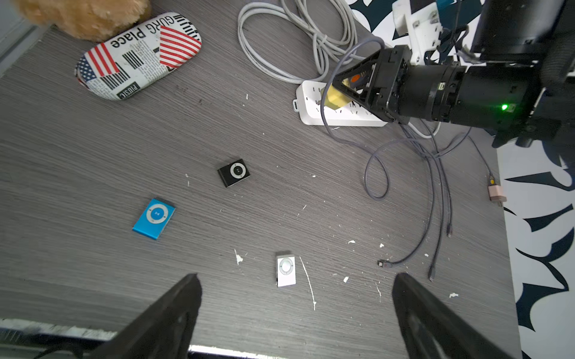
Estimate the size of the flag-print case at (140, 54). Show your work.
Physical span ≈ 15.9 cm
Edges: (85, 87), (192, 24)
Span in the image = √((192 - 85)² + (87 - 24)²) = 124 px
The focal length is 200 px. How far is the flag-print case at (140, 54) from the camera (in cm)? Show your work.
Distance = focal length × physical span / span in the image = 200 × 15.9 / 124 = 25.6 cm
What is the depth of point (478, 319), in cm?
47.4
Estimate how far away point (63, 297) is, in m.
0.206
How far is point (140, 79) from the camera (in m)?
0.259
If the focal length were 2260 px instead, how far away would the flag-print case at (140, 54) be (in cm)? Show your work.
Distance = focal length × physical span / span in the image = 2260 × 15.9 / 124 = 289.8 cm
